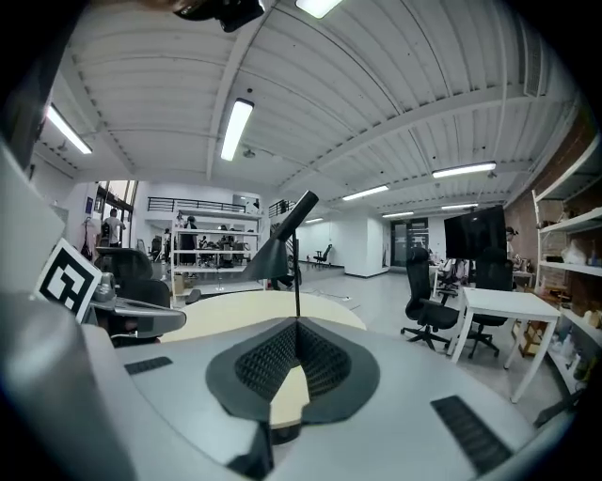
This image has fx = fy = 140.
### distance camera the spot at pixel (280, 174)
332.5 centimetres, roughly.

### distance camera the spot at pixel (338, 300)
307.2 centimetres, roughly.

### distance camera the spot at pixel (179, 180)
271.4 centimetres, roughly.

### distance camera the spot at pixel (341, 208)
572.2 centimetres, roughly.

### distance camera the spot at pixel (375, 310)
243.0 centimetres, roughly.

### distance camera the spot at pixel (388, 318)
206.3 centimetres, roughly.

